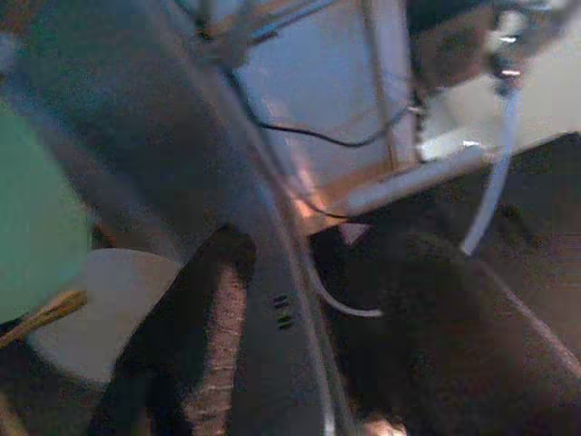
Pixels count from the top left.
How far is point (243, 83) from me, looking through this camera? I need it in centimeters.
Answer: 50.3 cm
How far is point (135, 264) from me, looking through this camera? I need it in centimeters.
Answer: 38.0 cm
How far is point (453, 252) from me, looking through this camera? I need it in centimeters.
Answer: 8.0 cm
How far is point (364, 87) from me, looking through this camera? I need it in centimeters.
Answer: 56.0 cm
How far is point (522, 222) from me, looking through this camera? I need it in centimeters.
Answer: 50.4 cm
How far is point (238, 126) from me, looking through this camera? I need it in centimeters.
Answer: 47.6 cm
